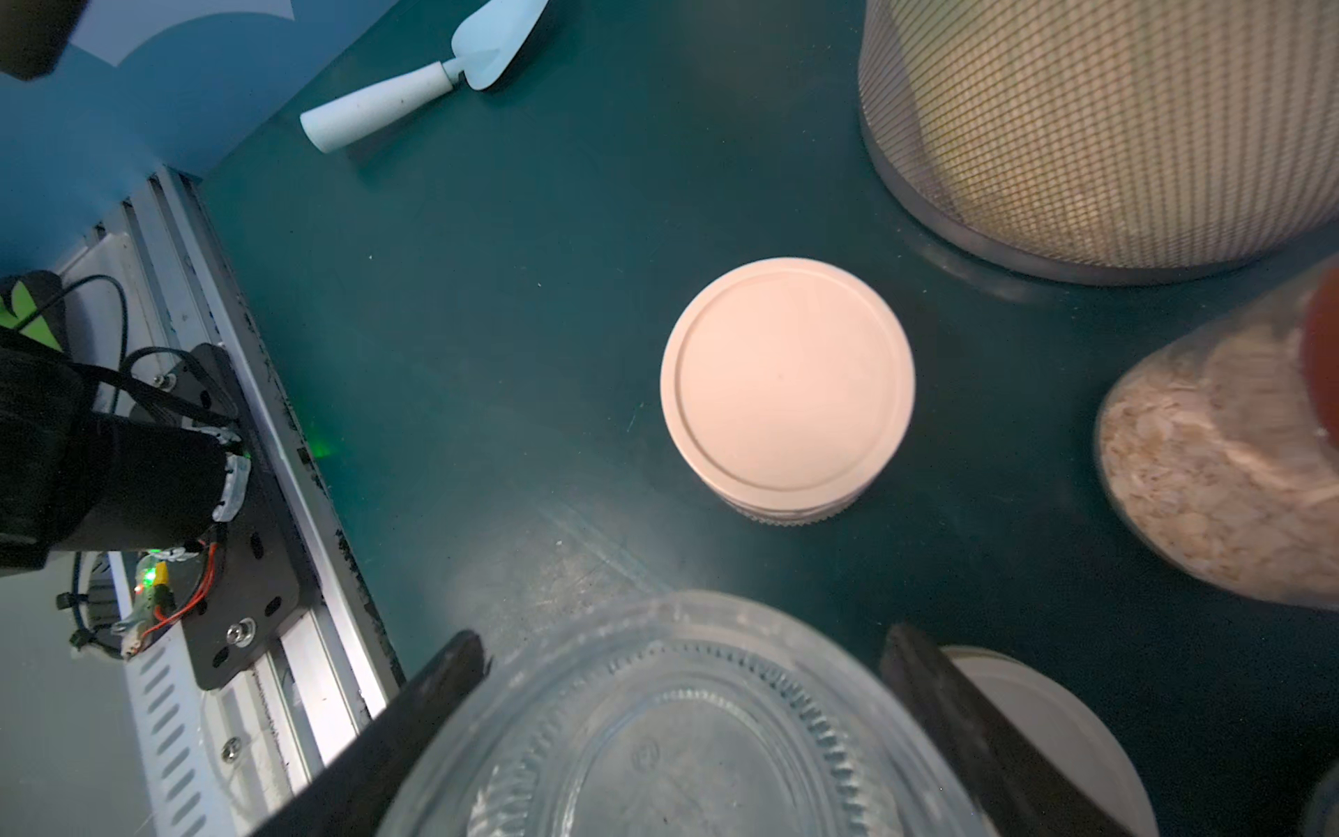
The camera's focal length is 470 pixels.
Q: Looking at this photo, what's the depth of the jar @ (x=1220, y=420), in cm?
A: Somewhere near 14.4cm.
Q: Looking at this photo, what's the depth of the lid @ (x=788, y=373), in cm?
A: Somewhere near 15.4cm.
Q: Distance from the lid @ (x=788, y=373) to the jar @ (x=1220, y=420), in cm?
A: roughly 13.2cm
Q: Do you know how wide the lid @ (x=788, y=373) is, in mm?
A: I'd put it at 79mm.
